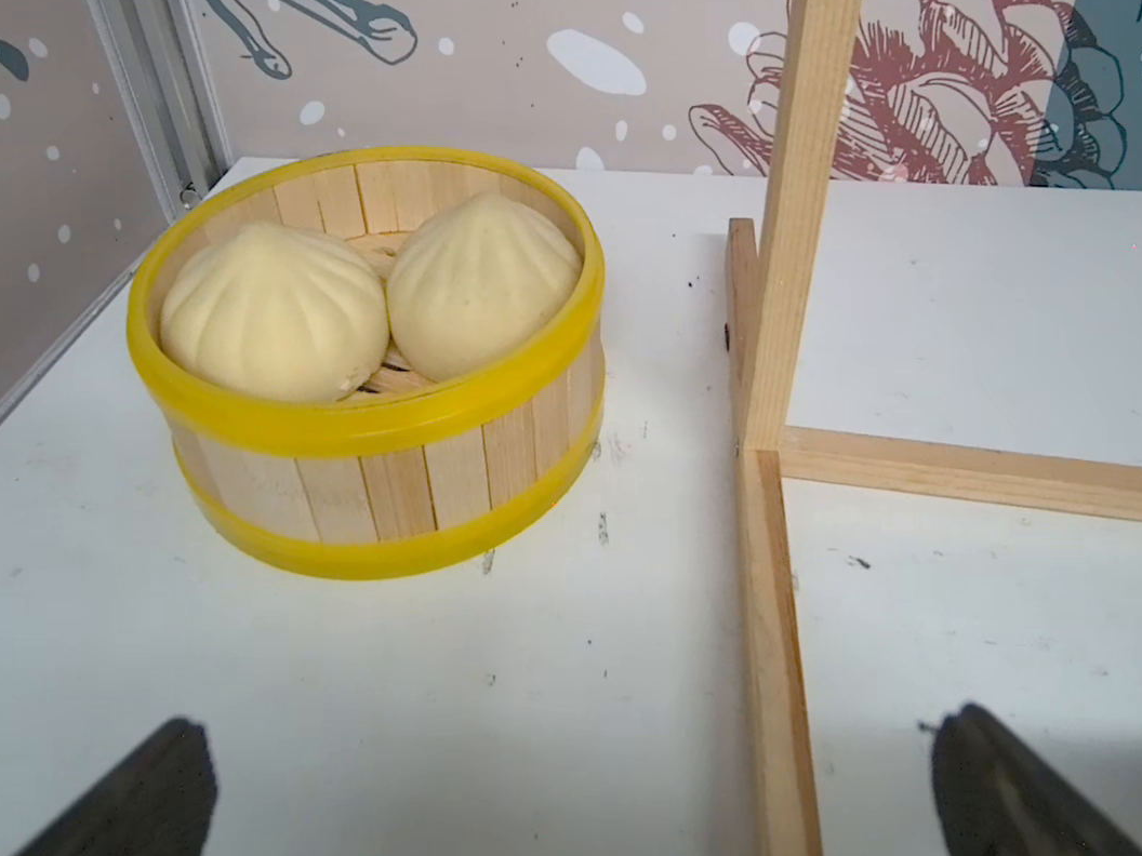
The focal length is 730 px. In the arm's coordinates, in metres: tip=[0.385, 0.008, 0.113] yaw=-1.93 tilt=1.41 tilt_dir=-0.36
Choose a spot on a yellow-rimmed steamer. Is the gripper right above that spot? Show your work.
Yellow-rimmed steamer: at (400, 492)
Where the gripper would land: below the image
Gap right in the image ~ -0.047 m
Gap up in the image ~ 0.102 m
Image right, in the arm's axes = (cos(yaw), sin(yaw)) = (cos(-1.93), sin(-1.93)) = (-0.352, -0.936)
Image up, in the arm's axes = (-sin(yaw), cos(yaw)) = (0.936, -0.352)
Move = gap right * image right + gap up * image up = -0.047 * (-0.352, -0.936) + 0.102 * (0.936, -0.352) = (0.112, 0.008) m
Goal = tip + move = (0.385, 0.008) + (0.112, 0.008) = (0.497, 0.016) m
Length of the move = sqrt(0.112**2 + 0.008**2) = 0.112 m
Lined up (within 0.02 m)? 0.112 >= 0.02, so no
